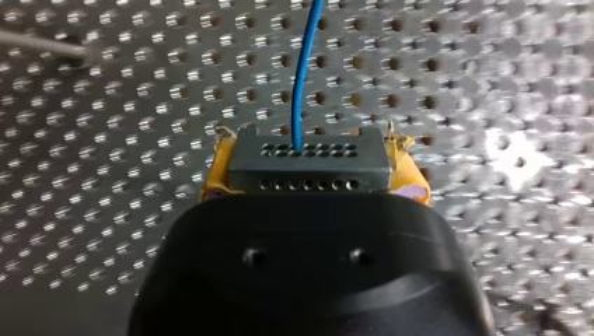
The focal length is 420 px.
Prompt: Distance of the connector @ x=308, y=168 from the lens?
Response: Its depth is about 10.5 cm.

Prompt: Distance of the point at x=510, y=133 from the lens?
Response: Its depth is about 22.5 cm.

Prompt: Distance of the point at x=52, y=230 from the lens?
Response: Its depth is about 27.2 cm.

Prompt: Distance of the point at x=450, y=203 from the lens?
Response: Its depth is about 23.6 cm.

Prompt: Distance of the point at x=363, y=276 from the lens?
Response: Its depth is about 6.5 cm.

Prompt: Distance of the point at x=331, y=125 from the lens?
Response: Its depth is about 23.6 cm.

